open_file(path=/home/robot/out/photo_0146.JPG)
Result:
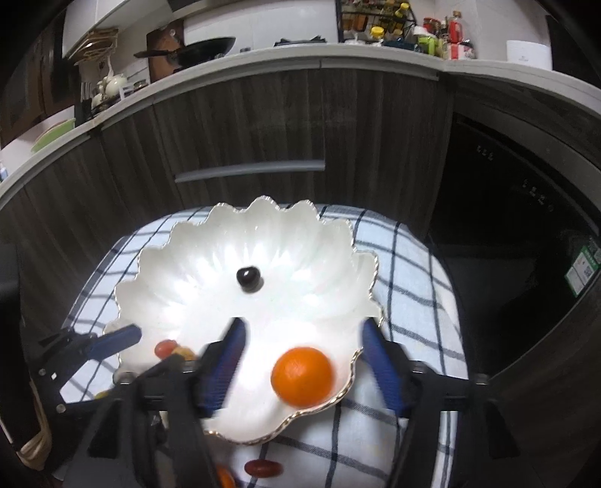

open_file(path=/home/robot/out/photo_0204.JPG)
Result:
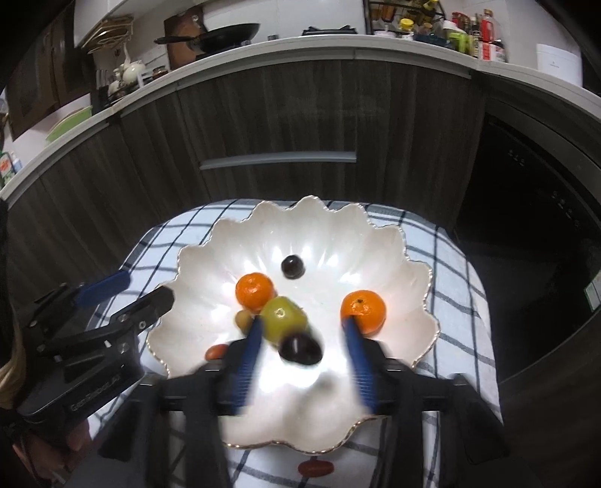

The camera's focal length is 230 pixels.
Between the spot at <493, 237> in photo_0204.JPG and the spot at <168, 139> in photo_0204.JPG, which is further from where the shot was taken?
the spot at <168, 139> in photo_0204.JPG
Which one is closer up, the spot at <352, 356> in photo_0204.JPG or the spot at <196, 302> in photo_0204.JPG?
the spot at <352, 356> in photo_0204.JPG
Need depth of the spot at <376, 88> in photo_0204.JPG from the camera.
49.9 centimeters
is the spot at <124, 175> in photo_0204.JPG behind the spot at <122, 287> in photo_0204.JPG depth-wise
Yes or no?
yes
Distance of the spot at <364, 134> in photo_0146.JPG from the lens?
62.0 centimeters
